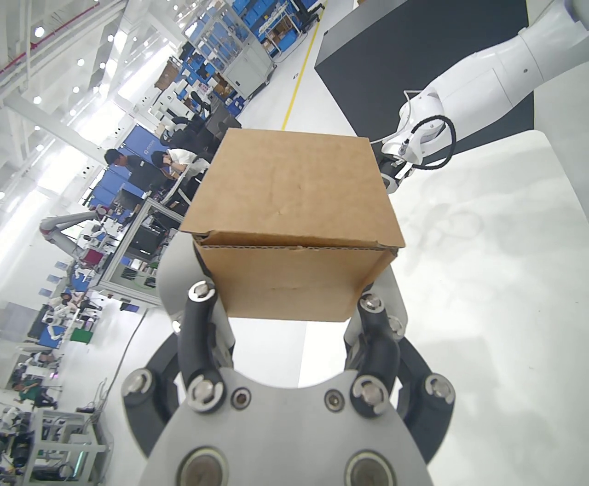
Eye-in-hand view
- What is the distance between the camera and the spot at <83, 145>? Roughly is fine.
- 4.9 meters
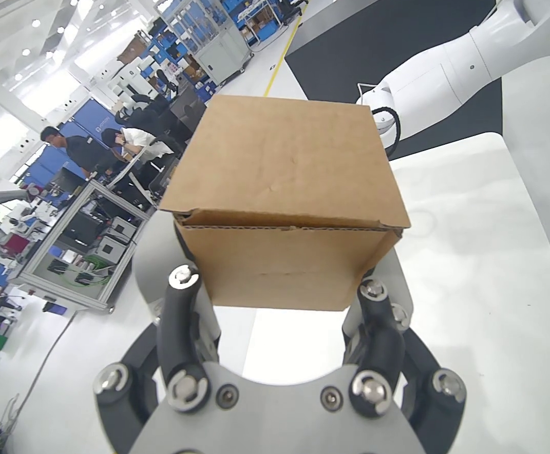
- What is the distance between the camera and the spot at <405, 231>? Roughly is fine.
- 0.5 meters
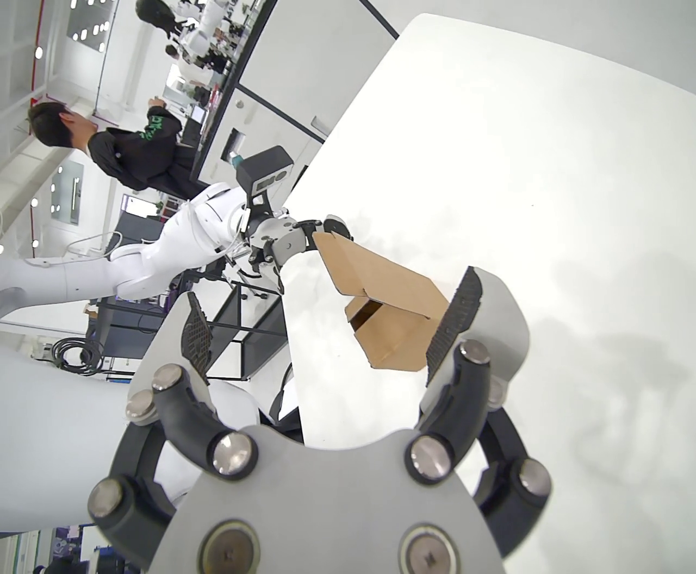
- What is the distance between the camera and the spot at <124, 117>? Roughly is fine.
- 4.7 meters
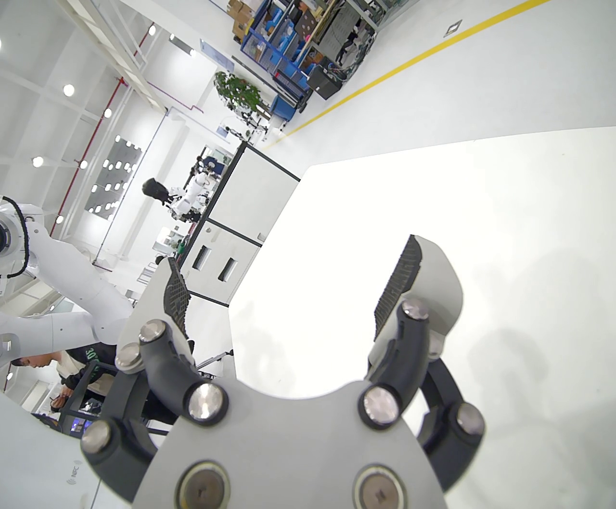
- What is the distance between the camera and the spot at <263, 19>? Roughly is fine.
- 4.2 meters
